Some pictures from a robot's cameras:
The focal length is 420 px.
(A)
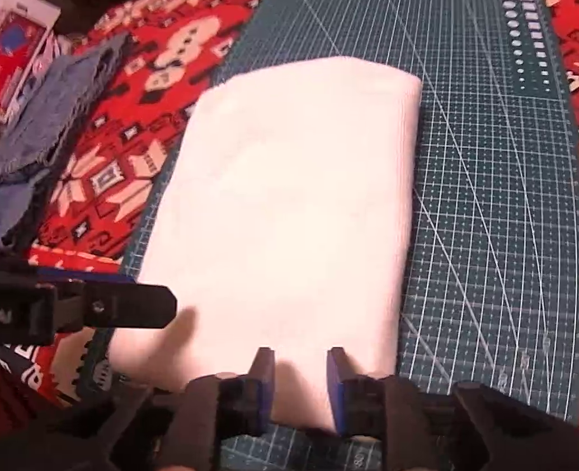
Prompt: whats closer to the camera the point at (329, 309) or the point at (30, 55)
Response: The point at (329, 309).

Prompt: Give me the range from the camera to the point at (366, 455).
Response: ~0.176 m.

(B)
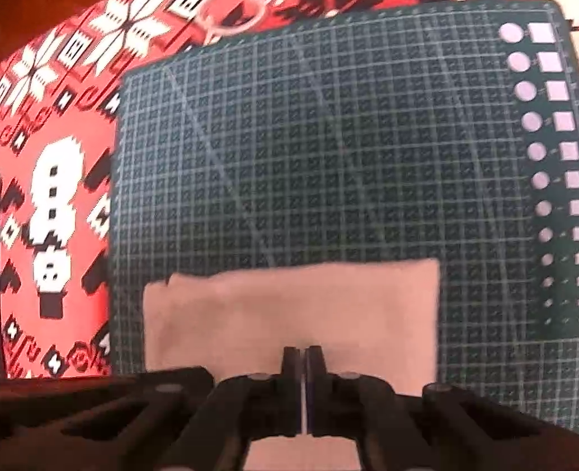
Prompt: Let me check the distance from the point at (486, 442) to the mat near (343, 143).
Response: ~0.182 m.

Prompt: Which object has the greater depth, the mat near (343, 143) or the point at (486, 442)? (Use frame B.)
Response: The mat near (343, 143).

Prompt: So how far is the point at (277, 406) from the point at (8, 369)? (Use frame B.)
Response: ~0.347 m.

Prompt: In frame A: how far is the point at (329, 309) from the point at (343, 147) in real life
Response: ~0.093 m.

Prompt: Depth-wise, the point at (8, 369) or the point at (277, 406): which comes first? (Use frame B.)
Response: The point at (277, 406).

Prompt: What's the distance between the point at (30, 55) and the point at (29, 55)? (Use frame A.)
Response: ~0.007 m.

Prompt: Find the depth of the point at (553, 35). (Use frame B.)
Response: ~0.181 m.

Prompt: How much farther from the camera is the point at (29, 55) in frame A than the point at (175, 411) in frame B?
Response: 1.212 m.

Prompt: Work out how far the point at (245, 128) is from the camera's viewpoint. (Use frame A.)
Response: ~0.244 m.

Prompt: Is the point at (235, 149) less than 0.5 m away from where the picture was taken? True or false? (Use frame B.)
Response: True.

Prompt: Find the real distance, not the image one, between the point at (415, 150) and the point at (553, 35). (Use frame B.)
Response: ~0.112 m.

